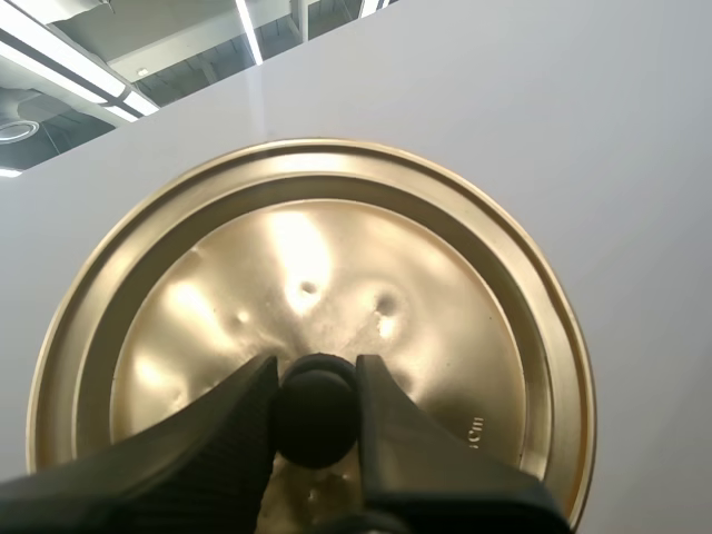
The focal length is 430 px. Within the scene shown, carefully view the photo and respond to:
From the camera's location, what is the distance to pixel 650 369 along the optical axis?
433mm

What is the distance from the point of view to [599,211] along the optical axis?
1.297 ft

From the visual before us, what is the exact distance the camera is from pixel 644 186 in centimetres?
39.7

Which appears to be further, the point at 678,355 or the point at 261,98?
the point at 678,355

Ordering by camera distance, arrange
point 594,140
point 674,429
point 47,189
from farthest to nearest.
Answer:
1. point 674,429
2. point 594,140
3. point 47,189

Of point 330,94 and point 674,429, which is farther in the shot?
point 674,429

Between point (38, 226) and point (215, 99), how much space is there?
171 mm

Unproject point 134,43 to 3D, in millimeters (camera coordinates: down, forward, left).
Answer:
(-671, 1292, 694)

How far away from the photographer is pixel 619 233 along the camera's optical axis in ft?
1.312

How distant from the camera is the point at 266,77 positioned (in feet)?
1.180

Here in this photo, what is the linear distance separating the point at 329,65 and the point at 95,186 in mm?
214

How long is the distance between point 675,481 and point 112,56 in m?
1.617

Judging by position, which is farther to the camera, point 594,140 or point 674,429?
point 674,429

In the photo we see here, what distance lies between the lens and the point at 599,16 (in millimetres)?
381

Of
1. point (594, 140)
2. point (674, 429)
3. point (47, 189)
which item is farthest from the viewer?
point (674, 429)

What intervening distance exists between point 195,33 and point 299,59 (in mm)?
1206

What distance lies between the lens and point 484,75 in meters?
0.377

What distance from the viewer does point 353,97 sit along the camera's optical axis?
1.206 ft

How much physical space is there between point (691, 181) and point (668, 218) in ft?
0.131

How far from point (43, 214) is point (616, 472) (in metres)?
0.585

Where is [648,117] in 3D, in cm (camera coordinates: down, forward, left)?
(-13.5, 38.9, -25.9)

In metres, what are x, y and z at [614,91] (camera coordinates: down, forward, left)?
(-0.157, 0.386, -0.226)

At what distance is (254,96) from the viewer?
358mm
